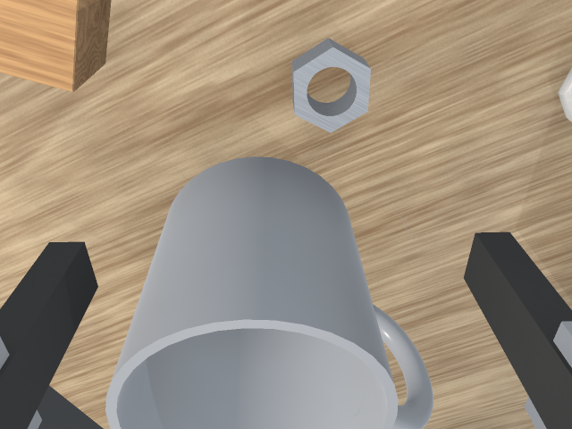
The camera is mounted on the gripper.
[request] Compute the depth of the mug at x=262, y=276 in camera coordinates. I need it in mm.
[reply] 119 mm.
[request] Compute the depth of the point at x=291, y=374 in camera coordinates. I need it in mm.
[reply] 185 mm.
[request] Compute the depth of the nut at x=340, y=106 in camera coordinates. I need it in mm.
[reply] 160 mm.
[request] Compute the depth of the point at x=160, y=195 in camera coordinates. I need it in mm.
[reply] 187 mm.
